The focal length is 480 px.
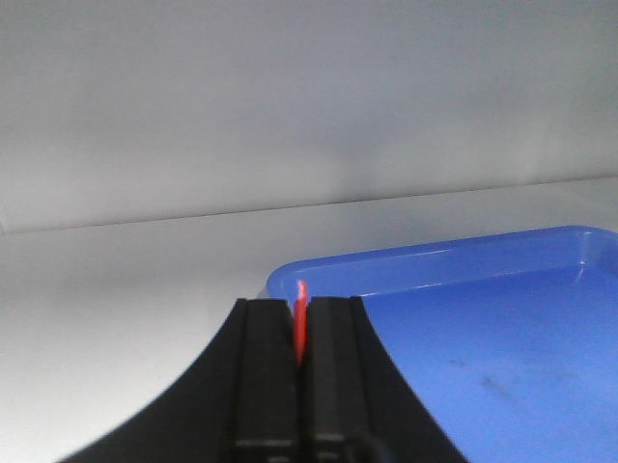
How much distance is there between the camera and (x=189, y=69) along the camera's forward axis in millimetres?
480

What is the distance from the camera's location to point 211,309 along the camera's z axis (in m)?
0.378

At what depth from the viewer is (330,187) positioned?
0.574 m

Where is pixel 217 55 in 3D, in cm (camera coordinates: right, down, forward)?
(-8.1, -15.6, 48.1)

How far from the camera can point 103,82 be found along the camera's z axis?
1.529 ft

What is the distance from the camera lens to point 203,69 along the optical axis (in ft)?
1.586

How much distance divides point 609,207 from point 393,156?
0.256 metres

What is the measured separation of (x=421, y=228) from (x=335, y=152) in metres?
0.132

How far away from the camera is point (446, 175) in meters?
0.605

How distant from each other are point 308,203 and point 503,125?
0.262 metres

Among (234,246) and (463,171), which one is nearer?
(234,246)

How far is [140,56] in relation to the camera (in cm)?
46.5

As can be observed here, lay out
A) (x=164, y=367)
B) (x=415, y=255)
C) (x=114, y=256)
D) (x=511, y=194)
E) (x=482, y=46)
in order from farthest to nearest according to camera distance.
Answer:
(x=511, y=194), (x=482, y=46), (x=114, y=256), (x=415, y=255), (x=164, y=367)

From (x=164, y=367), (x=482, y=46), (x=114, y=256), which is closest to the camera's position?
(x=164, y=367)

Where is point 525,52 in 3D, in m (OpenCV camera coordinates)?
(0.266, -0.184, 0.561)

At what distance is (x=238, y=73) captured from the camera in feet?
1.619

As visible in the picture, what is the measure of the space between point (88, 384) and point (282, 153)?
316 millimetres

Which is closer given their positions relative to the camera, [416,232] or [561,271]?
[561,271]

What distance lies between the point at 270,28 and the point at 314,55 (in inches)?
2.10

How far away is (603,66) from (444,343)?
18.38 inches

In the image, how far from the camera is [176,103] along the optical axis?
49.1cm

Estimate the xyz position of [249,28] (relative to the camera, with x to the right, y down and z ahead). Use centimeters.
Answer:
(-4.9, -18.2, 47.8)
